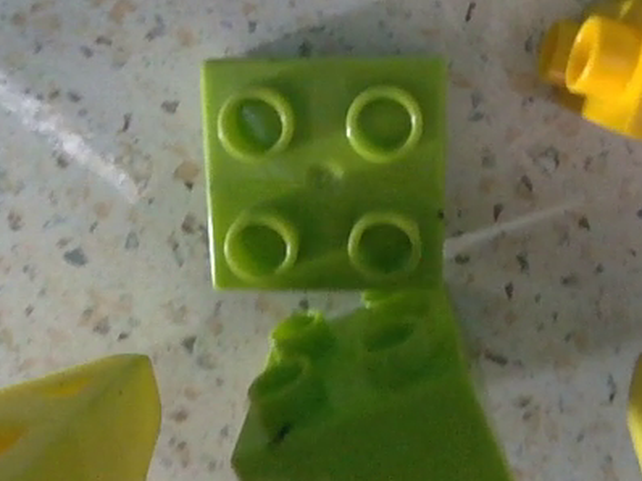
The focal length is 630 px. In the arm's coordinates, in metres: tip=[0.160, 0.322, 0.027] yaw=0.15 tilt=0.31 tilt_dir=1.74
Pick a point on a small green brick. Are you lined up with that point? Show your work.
Small green brick: at (365, 436)
Going straight down, the gripper lands at: (392, 386)
Gap right in the picture ~ -0.003 m
Gap up in the picture ~ 0.001 m
Picture right, in the arm's axes = (cos(yaw), sin(yaw)) = (cos(0.15), sin(0.15)) = (0.989, 0.149)
Picture up, in the arm's axes = (-sin(yaw), cos(yaw)) = (-0.149, 0.989)
Move = gap right * picture right + gap up * picture up = -0.003 * (0.989, 0.149) + 0.001 * (-0.149, 0.989) = (-0.003, 0.001) m
Target = tip + move = (0.160, 0.322) + (-0.003, 0.001) = (0.157, 0.323) m
Distance to move = sqrt((-0.003)**2 + 0.001**2) = 0.003 m
Lined up (within 0.02 m)? 0.003 < 0.02, so yes
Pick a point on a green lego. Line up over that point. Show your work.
Green lego: at (325, 149)
Going straight down, the gripper lands at: (392, 386)
Gap right in the picture ~ -0.008 m
Gap up in the picture ~ 0.037 m
Picture right, in the arm's axes = (cos(yaw), sin(yaw)) = (cos(0.15), sin(0.15)) = (0.989, 0.149)
Picture up, in the arm's axes = (-sin(yaw), cos(yaw)) = (-0.149, 0.989)
Move = gap right * picture right + gap up * picture up = -0.008 * (0.989, 0.149) + 0.037 * (-0.149, 0.989) = (-0.013, 0.035) m
Target = tip + move = (0.160, 0.322) + (-0.013, 0.035) = (0.147, 0.357) m
Distance to move = sqrt((-0.013)**2 + 0.035**2) = 0.037 m
Lined up before the move (within 0.02 m)? 0.037 >= 0.02, so no
